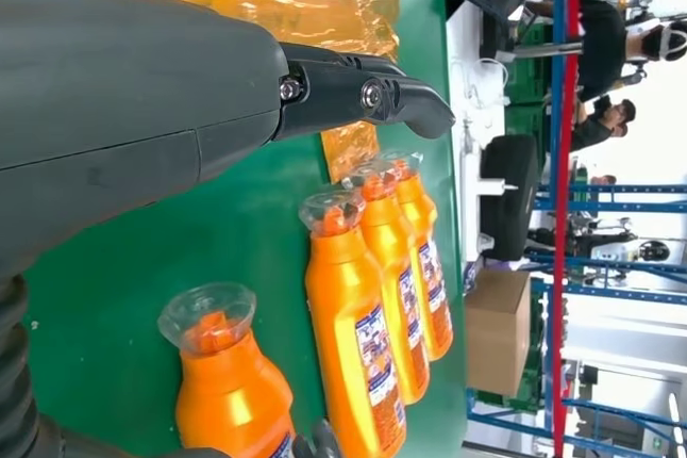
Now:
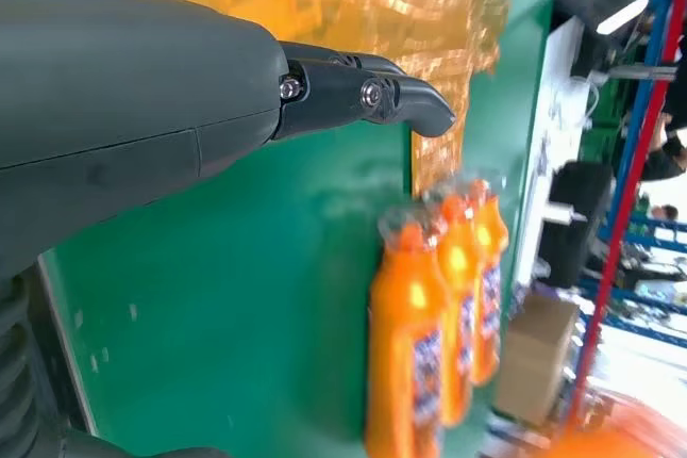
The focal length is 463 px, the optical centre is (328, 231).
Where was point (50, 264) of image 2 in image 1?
out of view
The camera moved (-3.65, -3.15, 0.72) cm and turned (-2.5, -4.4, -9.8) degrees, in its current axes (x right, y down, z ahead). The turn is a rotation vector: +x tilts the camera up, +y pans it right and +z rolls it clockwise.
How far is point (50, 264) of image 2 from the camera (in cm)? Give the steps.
Match in image 1: out of view, so can't triangulate
Estimated depth: about 21.5 cm
